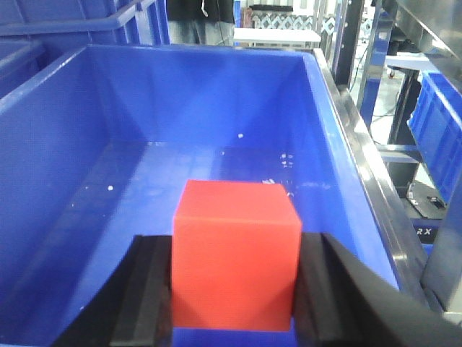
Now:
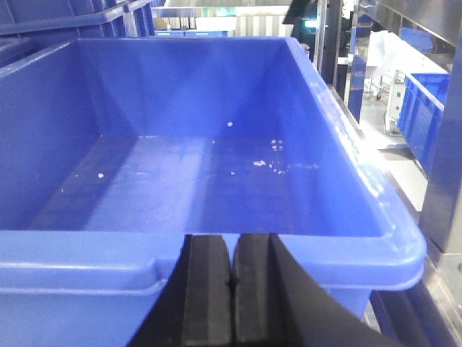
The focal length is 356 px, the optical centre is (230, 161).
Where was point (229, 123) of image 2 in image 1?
[240, 135]
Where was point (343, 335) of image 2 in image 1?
on the gripper
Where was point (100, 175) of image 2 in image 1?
[110, 188]
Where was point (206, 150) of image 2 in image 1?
[216, 163]
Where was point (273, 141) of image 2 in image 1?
[284, 155]
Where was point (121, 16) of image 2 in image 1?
[134, 17]
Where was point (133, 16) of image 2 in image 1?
[145, 11]
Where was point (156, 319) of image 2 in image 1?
on the gripper
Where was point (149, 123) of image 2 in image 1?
[159, 131]
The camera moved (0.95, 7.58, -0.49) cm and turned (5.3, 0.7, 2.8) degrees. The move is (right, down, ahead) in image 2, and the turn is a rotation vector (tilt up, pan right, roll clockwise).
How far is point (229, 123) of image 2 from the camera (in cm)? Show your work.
Match in image 1: (240, 135)
Lens distortion: small
Corrected for the turn = (240, 135) rotated by (-5.3, -0.7, -2.8) degrees = (235, 168)
Parallax in y = 168 − 123 = 45 px
Pixels from centre = 168 − 161 = 7 px
Depth = (focal length × move down − pixels from centre × move ahead) ÷ parallax = (356 × 7.58 − 7 × (-0.49)) ÷ 45 = (2698.48 − (-3.43)) ÷ 45 = 2701.91 ÷ 45 = 60.0 cm
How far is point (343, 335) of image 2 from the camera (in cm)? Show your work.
Match in image 1: it moves with the camera, so can't triangulate
Estimated depth ≈ 6.9 cm
